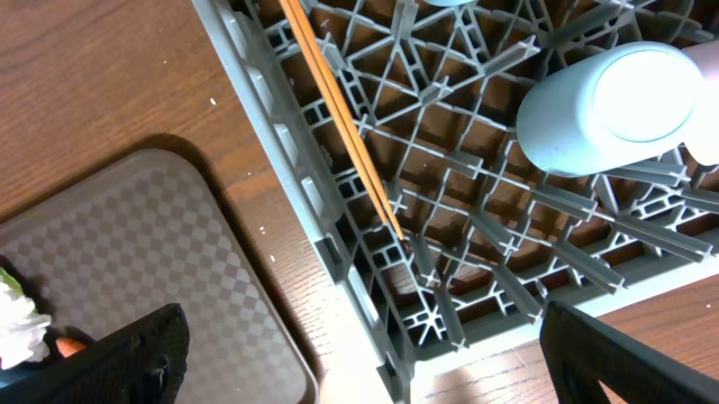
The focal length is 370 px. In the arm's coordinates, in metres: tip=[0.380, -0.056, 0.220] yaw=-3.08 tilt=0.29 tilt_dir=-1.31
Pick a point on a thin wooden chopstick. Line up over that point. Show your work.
Thin wooden chopstick: pixel (343, 119)
Where the gripper would land: (372, 204)
Offset right in the picture: about -0.023 m
Offset up in the picture: about 0.069 m
Picture right, in the arm's axes = (cos(yaw), sin(yaw)) = (cos(-3.08), sin(-3.08)) = (-0.998, -0.062)
Picture up, in the arm's axes = (-sin(yaw), cos(yaw)) = (0.062, -0.998)
Move = offset right * picture right + offset up * picture up = -0.023 * (-0.998, -0.062) + 0.069 * (0.062, -0.998) = (0.027, -0.067) m
Goal = tip + move = (0.380, -0.056) + (0.027, -0.067) = (0.407, -0.123) m
Length of the move = sqrt(0.027^2 + (-0.067)^2) = 0.072 m
Already lined up (within 0.02 m)? 0.072 >= 0.02, so no
